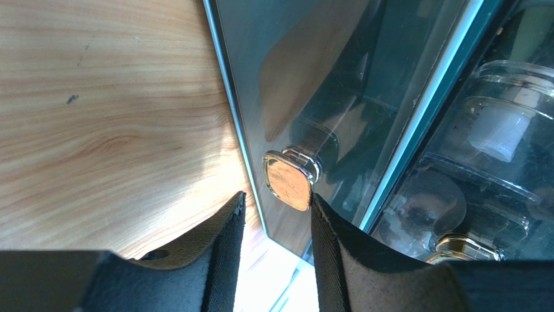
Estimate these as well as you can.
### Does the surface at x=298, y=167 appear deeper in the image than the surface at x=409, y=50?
Yep

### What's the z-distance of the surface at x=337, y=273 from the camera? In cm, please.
7.5 centimetres

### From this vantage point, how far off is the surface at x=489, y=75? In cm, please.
9.9 centimetres

